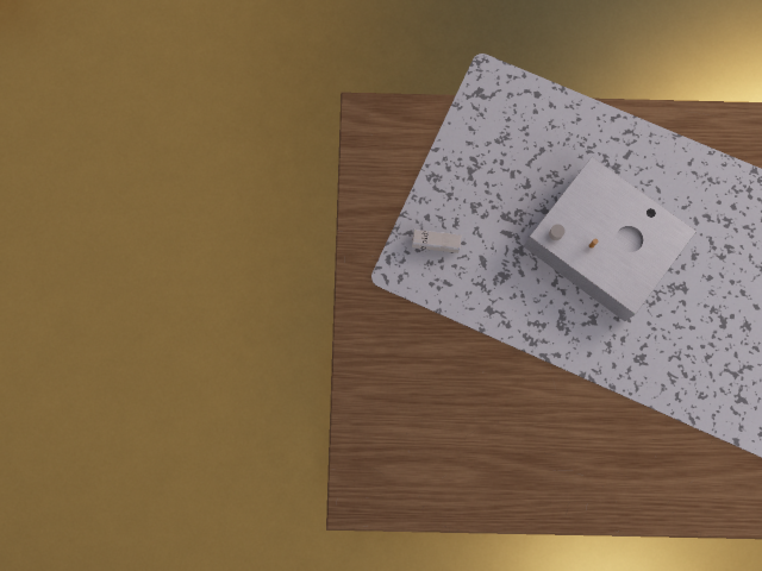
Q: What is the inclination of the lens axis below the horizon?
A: Approx. 77°
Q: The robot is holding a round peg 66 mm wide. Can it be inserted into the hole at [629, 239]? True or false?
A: False
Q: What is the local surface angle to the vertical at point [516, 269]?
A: Approx. 90°
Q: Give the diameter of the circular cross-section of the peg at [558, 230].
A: Approx. 16 mm
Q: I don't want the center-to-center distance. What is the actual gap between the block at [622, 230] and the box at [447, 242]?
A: Approx. 75 mm
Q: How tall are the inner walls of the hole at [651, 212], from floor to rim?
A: Approx. 14 mm
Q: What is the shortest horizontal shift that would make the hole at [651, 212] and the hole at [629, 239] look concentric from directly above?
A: Approx. 41 mm
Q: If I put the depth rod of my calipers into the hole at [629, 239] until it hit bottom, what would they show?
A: Approx. 8 mm
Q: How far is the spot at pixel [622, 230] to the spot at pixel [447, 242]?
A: Approx. 201 mm
